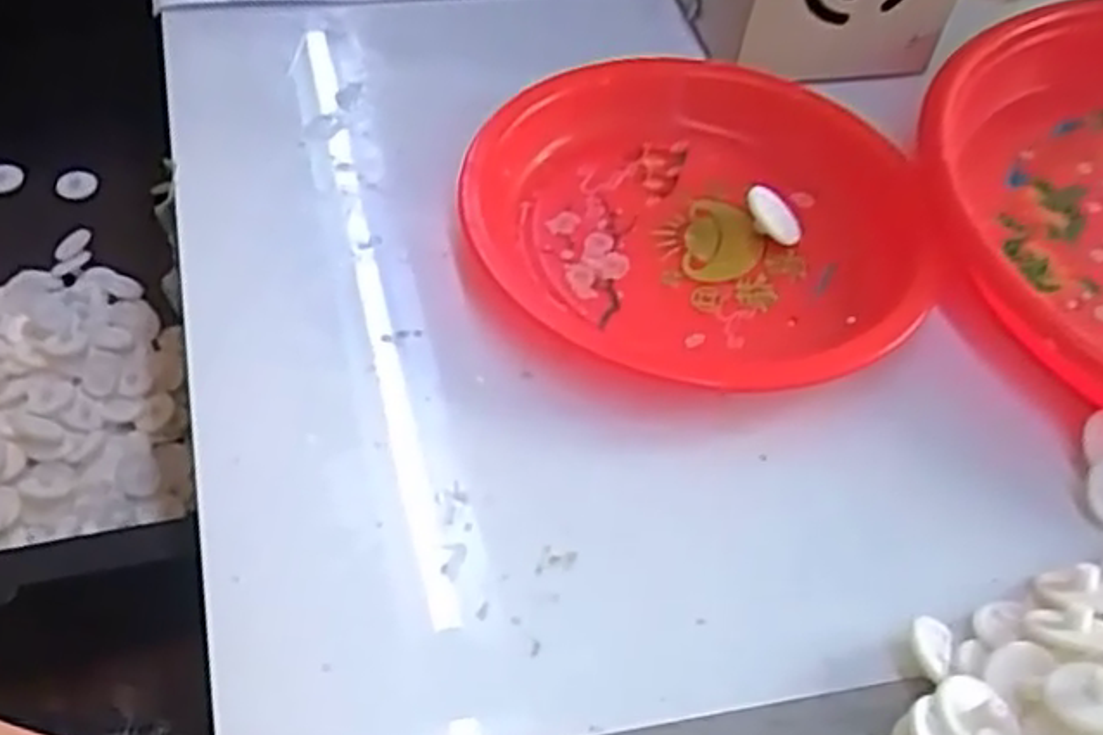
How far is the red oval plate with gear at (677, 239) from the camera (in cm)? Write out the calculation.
Endpoints: (459, 175), (937, 270)
Actual span ~ 15.9 cm
Span in the image = sqrt((937 - 459)**2 + (270 - 175)**2) = 487 px
Focal length ~ 1100 px
Distance from the camera = focal length * actual span / span in the image = 1100 * 15.9 / 487 = 35.9 cm
